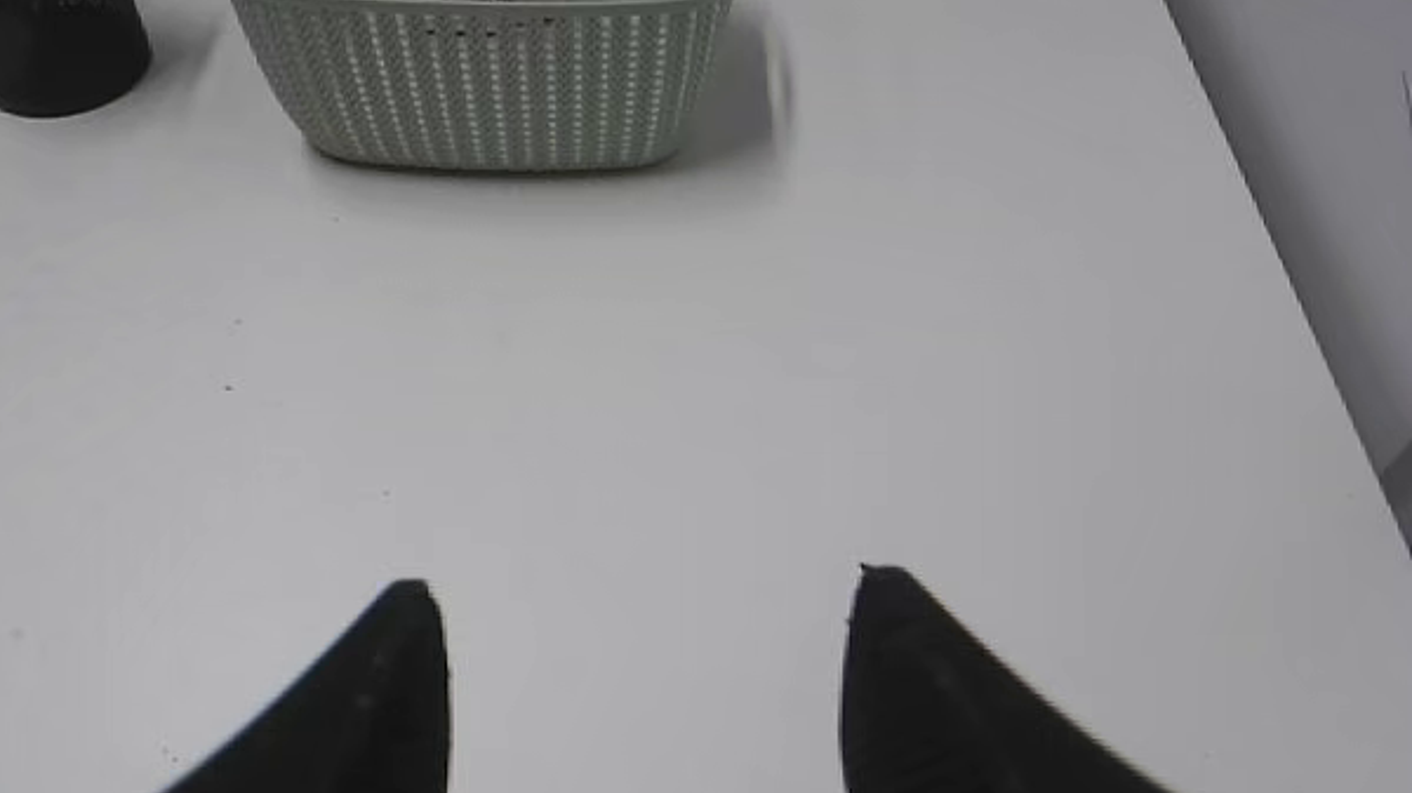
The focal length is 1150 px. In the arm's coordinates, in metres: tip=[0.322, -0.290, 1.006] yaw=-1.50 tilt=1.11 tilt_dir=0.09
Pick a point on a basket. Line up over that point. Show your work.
Basket: at (497, 57)
Where the gripper would land: below the image
Gap right in the image ≈ -0.058 m
Gap up in the image ≈ 0.333 m
Image right, in the arm's axes = (cos(yaw), sin(yaw)) = (cos(-1.50), sin(-1.50)) = (0.071, -0.997)
Image up, in the arm's axes = (-sin(yaw), cos(yaw)) = (0.997, 0.071)
Move = gap right × image right + gap up × image up = -0.058 × (0.071, -0.997) + 0.333 × (0.997, 0.071) = (0.328, 0.081) m
Target = tip + move = (0.322, -0.290) + (0.328, 0.081) = (0.650, -0.209) m
Length of the move = √(0.328² + 0.081²) = 0.338 m
Lined up before moving (within 0.02 m)? 0.338 ≥ 0.02, so no
